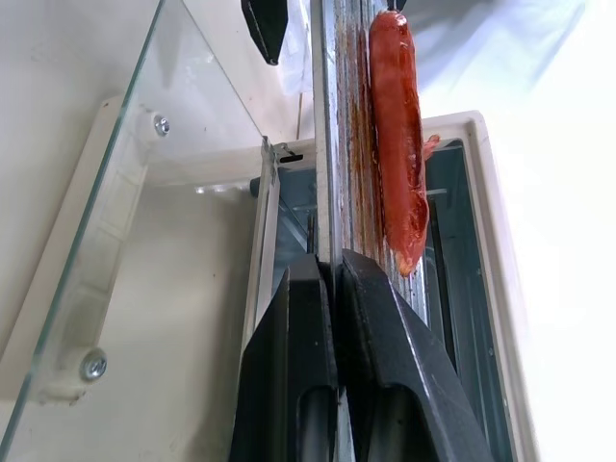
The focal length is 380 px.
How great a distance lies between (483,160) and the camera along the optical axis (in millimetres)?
261

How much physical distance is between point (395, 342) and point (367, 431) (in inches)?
0.59

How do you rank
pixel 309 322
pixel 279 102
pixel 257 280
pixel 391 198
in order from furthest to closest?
1. pixel 279 102
2. pixel 257 280
3. pixel 391 198
4. pixel 309 322

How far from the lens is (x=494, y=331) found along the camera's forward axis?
0.221 meters

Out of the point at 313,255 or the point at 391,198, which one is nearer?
the point at 313,255

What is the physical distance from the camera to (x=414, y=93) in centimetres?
13.8

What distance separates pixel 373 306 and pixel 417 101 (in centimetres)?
9.8

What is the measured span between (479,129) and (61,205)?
0.262 metres

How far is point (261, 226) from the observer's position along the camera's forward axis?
0.915ft

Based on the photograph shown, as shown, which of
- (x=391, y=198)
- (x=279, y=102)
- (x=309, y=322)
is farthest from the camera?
(x=279, y=102)

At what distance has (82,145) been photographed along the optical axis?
0.544ft

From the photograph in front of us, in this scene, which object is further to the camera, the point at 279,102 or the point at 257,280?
the point at 279,102

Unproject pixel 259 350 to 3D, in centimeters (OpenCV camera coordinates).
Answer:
(-0.7, 2.1, 6.5)

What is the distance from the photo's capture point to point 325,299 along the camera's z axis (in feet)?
0.234

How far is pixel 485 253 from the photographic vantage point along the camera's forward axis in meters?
0.240

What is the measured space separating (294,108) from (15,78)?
0.380 m

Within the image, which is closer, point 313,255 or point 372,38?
point 313,255

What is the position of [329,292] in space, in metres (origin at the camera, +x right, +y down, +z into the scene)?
(0.006, 0.013, 0.079)

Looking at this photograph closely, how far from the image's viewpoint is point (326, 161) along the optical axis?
88mm

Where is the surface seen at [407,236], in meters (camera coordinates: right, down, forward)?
(0.038, 0.002, 0.140)

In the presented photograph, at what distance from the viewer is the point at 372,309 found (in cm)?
6.7

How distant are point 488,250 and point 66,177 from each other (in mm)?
233

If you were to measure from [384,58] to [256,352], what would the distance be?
0.120 metres
